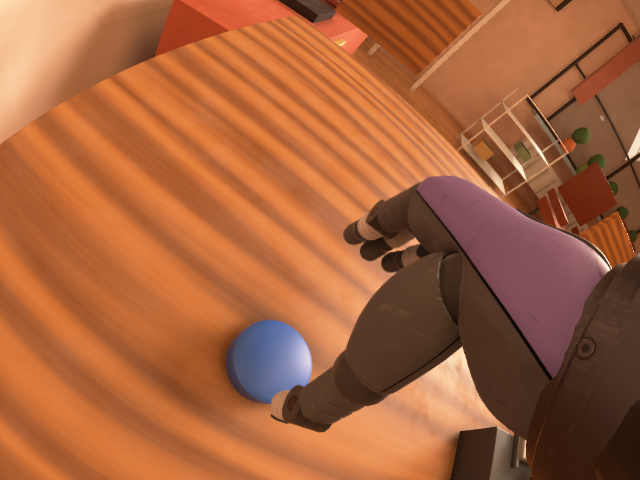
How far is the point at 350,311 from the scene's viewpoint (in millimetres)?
289

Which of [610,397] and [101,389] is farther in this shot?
[101,389]

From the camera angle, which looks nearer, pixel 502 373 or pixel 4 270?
pixel 502 373

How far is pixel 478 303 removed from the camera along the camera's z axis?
0.062m

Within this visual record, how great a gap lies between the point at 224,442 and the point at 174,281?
0.118 m

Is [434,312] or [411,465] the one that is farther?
[411,465]

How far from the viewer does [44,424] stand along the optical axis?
116 millimetres

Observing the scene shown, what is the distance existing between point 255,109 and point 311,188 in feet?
0.392

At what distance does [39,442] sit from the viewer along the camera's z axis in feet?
0.354

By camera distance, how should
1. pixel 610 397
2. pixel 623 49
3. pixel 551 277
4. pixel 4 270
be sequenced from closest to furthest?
pixel 610 397 < pixel 551 277 < pixel 4 270 < pixel 623 49

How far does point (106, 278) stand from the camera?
182 mm

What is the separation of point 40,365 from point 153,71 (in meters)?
0.307

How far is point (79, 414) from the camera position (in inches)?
5.23

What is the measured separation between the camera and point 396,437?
24.8cm

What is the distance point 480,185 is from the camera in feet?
2.207

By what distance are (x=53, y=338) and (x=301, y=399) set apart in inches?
6.40

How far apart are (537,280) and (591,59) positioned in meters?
4.423

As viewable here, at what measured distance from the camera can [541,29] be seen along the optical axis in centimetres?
242.3

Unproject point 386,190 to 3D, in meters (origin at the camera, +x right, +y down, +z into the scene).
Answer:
(0.089, -0.066, 0.418)

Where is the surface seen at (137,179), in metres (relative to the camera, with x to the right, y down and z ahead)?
(-0.148, -0.049, 0.227)

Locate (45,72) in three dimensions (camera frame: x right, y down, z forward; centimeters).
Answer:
(-93.2, -56.9, 68.9)

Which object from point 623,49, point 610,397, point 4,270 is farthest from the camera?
point 623,49

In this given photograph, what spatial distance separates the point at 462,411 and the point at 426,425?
0.070 m
